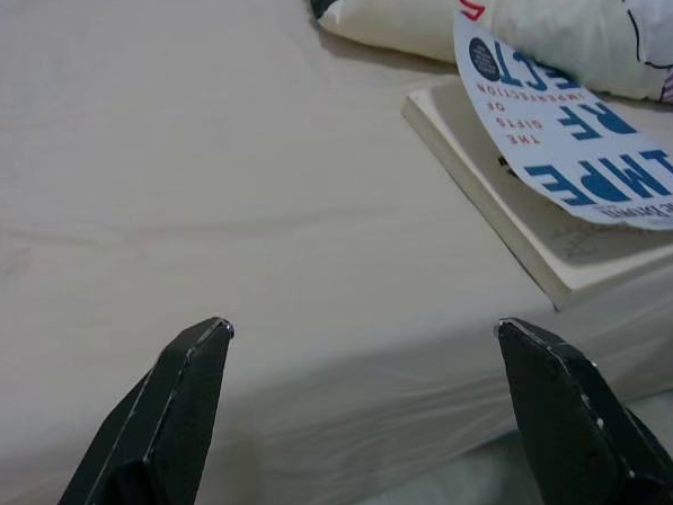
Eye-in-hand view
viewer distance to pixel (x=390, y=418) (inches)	12
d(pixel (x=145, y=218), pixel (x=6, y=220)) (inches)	4
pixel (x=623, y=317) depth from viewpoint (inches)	11
